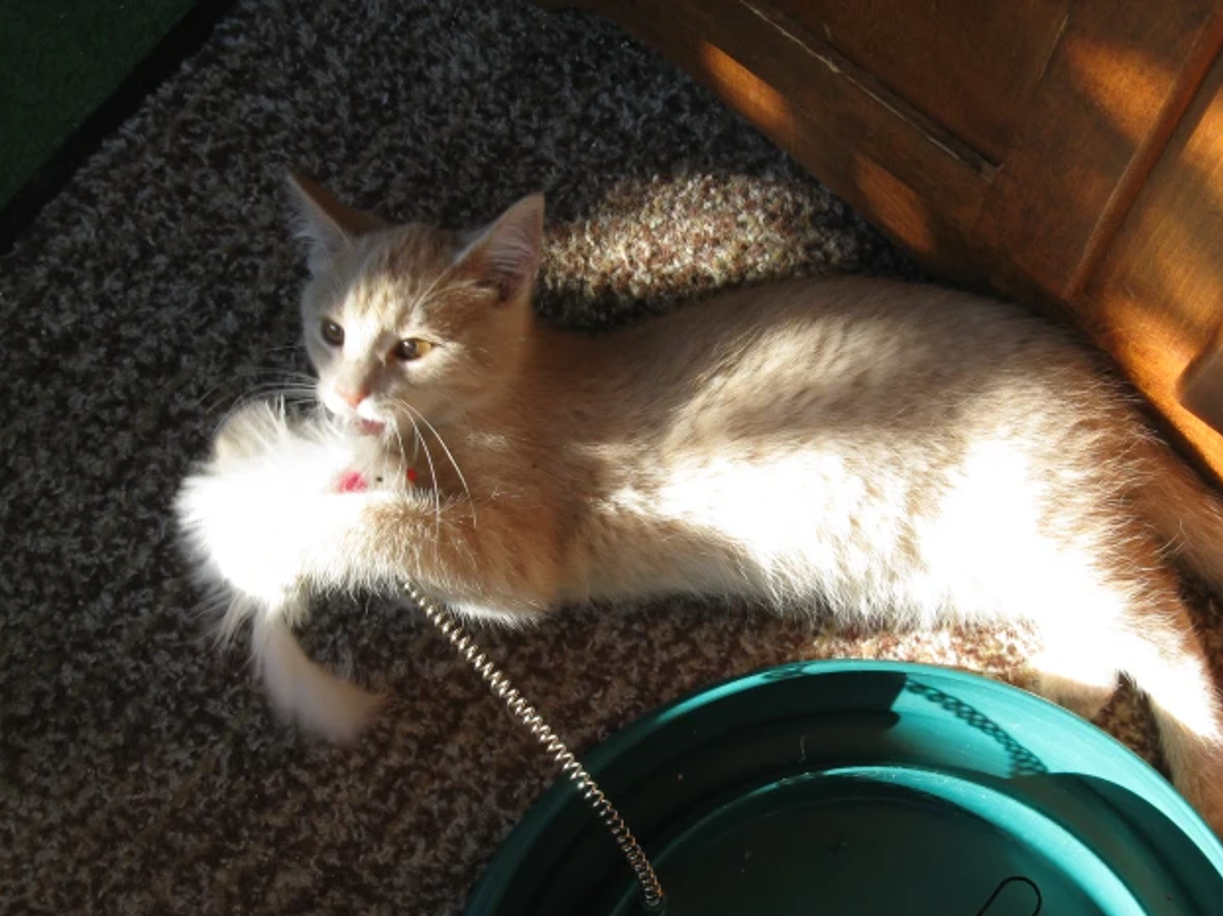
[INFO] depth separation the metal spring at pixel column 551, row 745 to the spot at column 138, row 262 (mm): 92
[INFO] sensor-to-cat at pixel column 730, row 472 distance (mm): 511
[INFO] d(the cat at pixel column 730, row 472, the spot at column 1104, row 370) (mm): 123
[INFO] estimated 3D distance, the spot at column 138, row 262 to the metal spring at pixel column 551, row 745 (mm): 238
